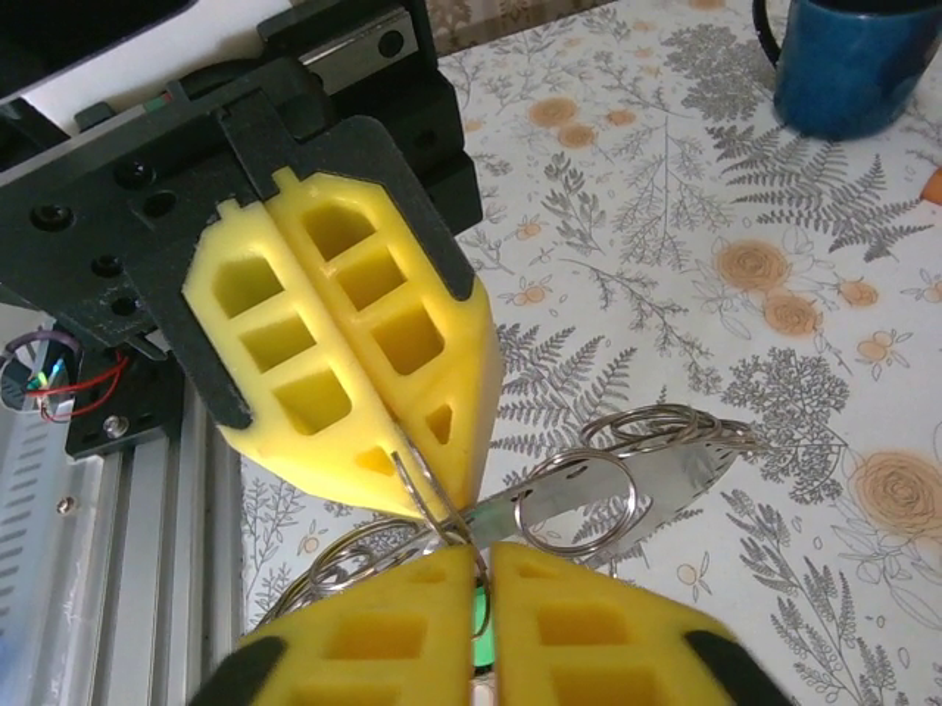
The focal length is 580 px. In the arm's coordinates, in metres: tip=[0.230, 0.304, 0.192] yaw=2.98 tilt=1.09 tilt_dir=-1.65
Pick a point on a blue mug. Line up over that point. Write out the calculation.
Blue mug: at (851, 59)
Where the gripper would land: (550, 697)
Gap right in the image ~ 0.214 m
Gap up in the image ~ 0.314 m
Image right, in the arm's axes = (cos(yaw), sin(yaw)) = (cos(2.98), sin(2.98)) = (-0.987, 0.161)
Image up, in the arm's axes = (-sin(yaw), cos(yaw)) = (-0.161, -0.987)
Move = gap right * image right + gap up * image up = 0.214 * (-0.987, 0.161) + 0.314 * (-0.161, -0.987) = (-0.262, -0.275) m
New position = tip + move = (0.230, 0.304) + (-0.262, -0.275) = (-0.032, 0.029) m
Distance to move = sqrt((-0.262)**2 + (-0.275)**2) = 0.380 m
Lined up before moving (within 0.02 m)? 0.380 >= 0.02, so no
